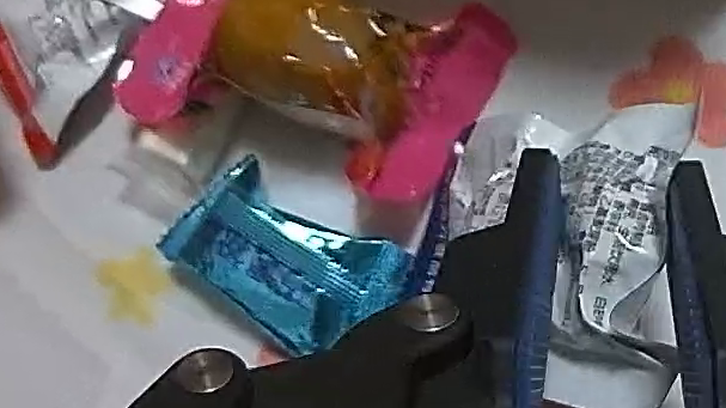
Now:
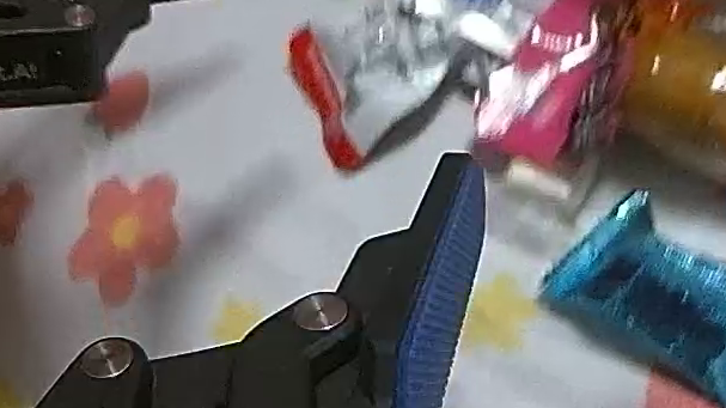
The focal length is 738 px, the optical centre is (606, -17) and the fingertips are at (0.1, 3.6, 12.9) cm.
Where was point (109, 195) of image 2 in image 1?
out of view
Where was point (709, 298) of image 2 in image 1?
[301, 259]
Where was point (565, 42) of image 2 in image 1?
[192, 2]
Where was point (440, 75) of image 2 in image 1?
[111, 53]
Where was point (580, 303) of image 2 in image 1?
[190, 271]
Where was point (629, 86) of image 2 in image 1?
[221, 38]
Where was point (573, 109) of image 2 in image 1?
[194, 70]
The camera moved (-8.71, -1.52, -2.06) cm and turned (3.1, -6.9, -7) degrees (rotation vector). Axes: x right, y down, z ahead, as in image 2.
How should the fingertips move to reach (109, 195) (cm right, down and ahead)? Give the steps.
In image 1: out of view, so can't triangulate
Estimated depth ≈ 22.4 cm
Right of the camera ≈ -18.8 cm
Down from the camera ≈ 8.0 cm
From the fingertips = (right, down, depth) − fingertips = (-18.8, 8.0, 22.4) − (0.1, 3.6, 12.9) = (-18.9, 4.4, 9.5) cm
Between the fingers? no
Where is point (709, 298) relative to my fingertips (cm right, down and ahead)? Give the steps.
In image 1: (301, 259)
Lens distortion: too large to triangulate
Estimated depth ≈ 17.2 cm
Right of the camera ≈ 2.6 cm
Down from the camera ≈ 7.9 cm
From the fingertips = (right, down, depth) − fingertips = (2.6, 7.9, 17.2) − (0.1, 3.6, 12.9) = (2.5, 4.3, 4.3) cm
Between the fingers? no
